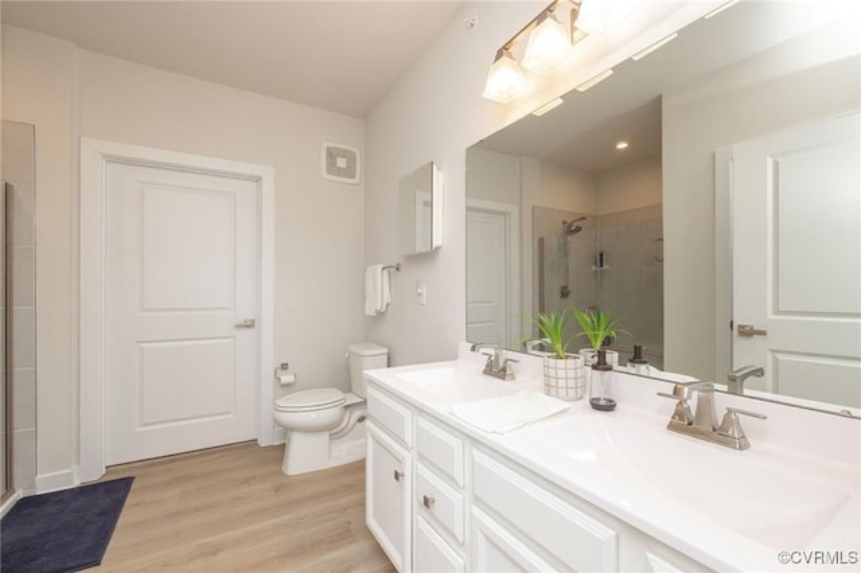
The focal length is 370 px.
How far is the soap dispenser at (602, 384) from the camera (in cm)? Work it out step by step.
Opposite edges: (600, 348), (606, 412)
Real size ~ 19.5 cm
Size in the image = sqrt((606 - 600)**2 + (412 - 348)**2) = 64 px
Depth = focal length * real size / size in the image = 370 * 19.5 / 64 = 112.7 cm
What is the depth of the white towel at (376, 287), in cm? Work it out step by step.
Opposite edges: (376, 264), (376, 316)
Real size ~ 35.1 cm
Size in the image = 316 - 264 = 52 px
Depth = focal length * real size / size in the image = 370 * 35.1 / 52 = 249.8 cm
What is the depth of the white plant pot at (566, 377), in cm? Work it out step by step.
Opposite edges: (569, 354), (569, 401)
Real size ~ 15.1 cm
Size in the image = 401 - 354 = 47 px
Depth = focal length * real size / size in the image = 370 * 15.1 / 47 = 118.9 cm
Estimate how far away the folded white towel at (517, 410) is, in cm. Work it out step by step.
Opposite edges: (463, 421), (567, 402)
Real size ~ 30.1 cm
Size in the image = sqrt((567 - 463)**2 + (421 - 402)**2) = 106 px
Depth = focal length * real size / size in the image = 370 * 30.1 / 106 = 105.1 cm
